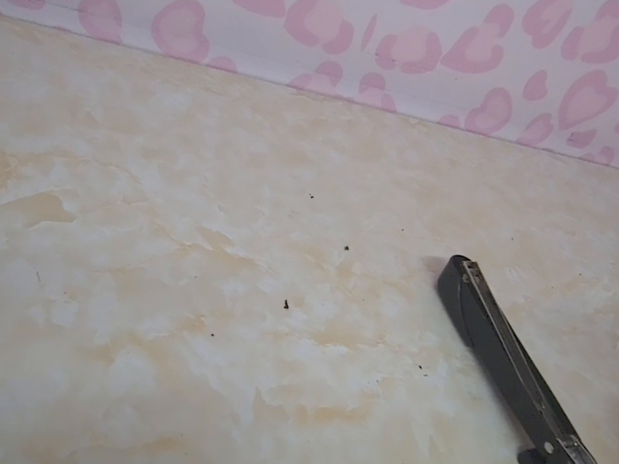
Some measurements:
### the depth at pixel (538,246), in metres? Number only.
0.484

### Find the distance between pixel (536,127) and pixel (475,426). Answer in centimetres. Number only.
46.6

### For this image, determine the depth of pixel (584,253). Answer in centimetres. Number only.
50.3

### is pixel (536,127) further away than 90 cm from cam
Nope

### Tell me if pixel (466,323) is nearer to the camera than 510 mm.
Yep

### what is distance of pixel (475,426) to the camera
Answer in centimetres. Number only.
31.2

